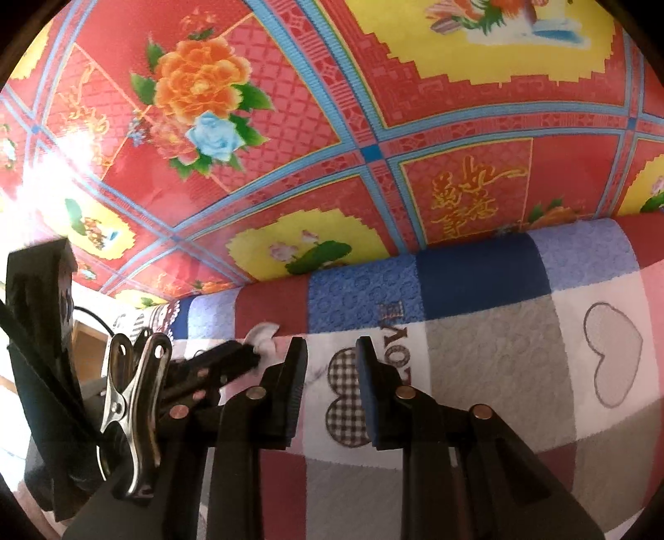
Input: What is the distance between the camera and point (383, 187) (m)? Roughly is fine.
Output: Point (383, 187) has a depth from the camera of 0.11 meters.
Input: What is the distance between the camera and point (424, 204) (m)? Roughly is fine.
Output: Point (424, 204) has a depth from the camera of 0.12 meters.
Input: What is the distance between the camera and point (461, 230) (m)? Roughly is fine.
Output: Point (461, 230) has a depth from the camera of 0.13 meters.
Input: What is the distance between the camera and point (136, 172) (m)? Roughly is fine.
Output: Point (136, 172) has a depth from the camera of 0.10 meters.
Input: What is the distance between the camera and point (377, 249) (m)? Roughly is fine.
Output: Point (377, 249) has a depth from the camera of 0.16 meters.
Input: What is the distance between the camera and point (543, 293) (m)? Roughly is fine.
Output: Point (543, 293) has a depth from the camera of 0.10 meters.
